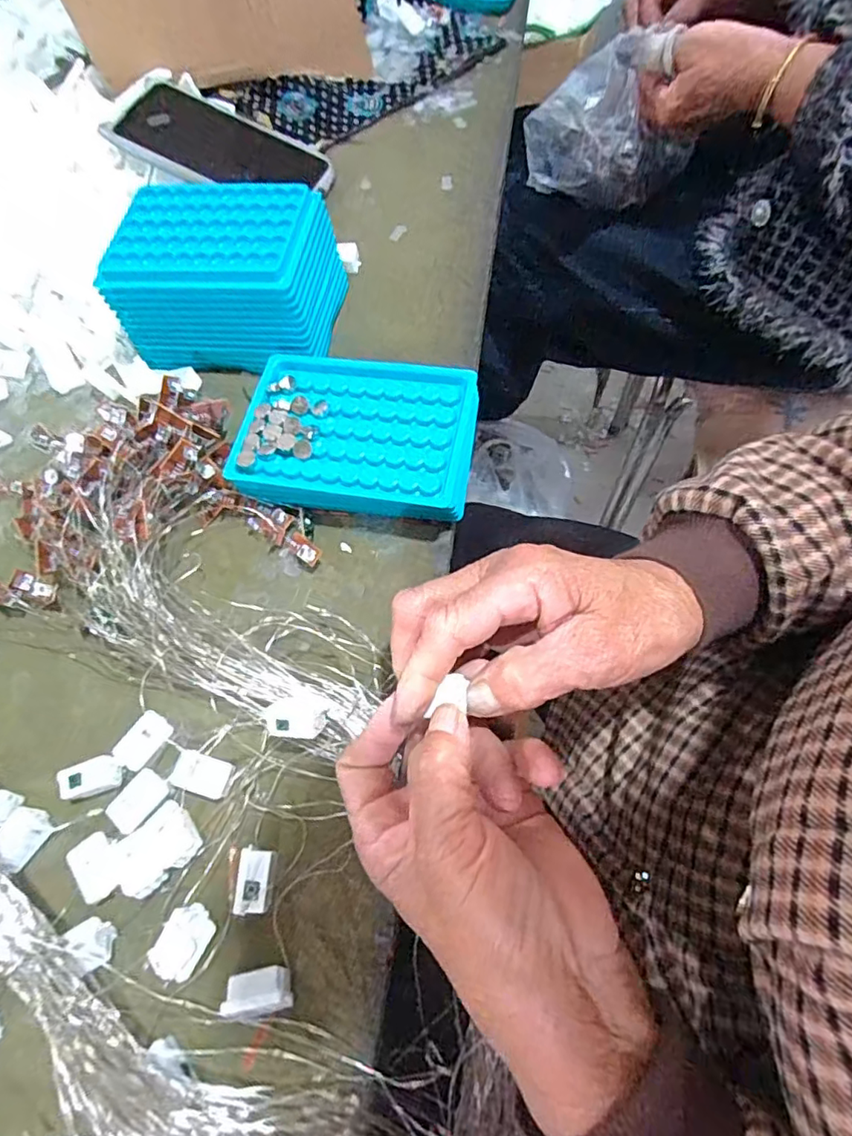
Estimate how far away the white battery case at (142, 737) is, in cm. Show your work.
Edge pixels: (164, 717), (120, 765)
Real size parallel to the image plane ≈ 3.3 cm
Size in pixels = √((164 - 120)² + (765 - 717)²) = 65 px
Focal length ≈ 580 px
Distance from the camera = focal length · real size / size in pixels = 580 · 3.3 / 65 = 29.4 cm
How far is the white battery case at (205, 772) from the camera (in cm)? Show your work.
Edge pixels: (174, 765), (229, 785)
Real size parallel to the image plane ≈ 2.9 cm
Size in pixels = √((229 - 174)² + (785 - 765)²) = 59 px
Distance from the camera = focal length · real size / size in pixels = 580 · 2.9 / 59 = 28.5 cm
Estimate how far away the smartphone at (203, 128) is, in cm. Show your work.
Edge pixels: (132, 100), (324, 195)
Real size parallel to the image plane ≈ 17.8 cm
Size in pixels = √((324 - 132)² + (195 - 100)²) = 214 px
Distance from the camera = focal length · real size / size in pixels = 580 · 17.8 / 214 = 48.2 cm
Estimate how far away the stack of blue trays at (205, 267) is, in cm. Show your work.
Edge pixels: (94, 279), (348, 279)
Real size parallel to the image plane ≈ 17.3 cm
Size in pixels = 348 - 94 = 254 px
Distance from the camera = focal length · real size / size in pixels = 580 · 17.3 / 254 = 39.5 cm
